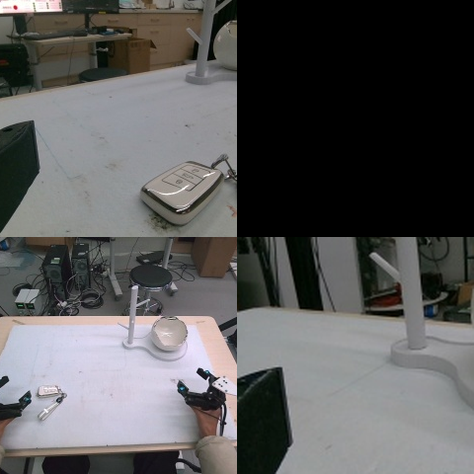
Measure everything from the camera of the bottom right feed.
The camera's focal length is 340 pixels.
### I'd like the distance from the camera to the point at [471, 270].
3.19 meters

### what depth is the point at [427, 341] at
0.37 meters

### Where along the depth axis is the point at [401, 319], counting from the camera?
0.52 meters

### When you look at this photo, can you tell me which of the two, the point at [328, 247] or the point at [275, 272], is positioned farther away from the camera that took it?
the point at [328, 247]

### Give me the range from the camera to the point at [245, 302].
2.53 meters

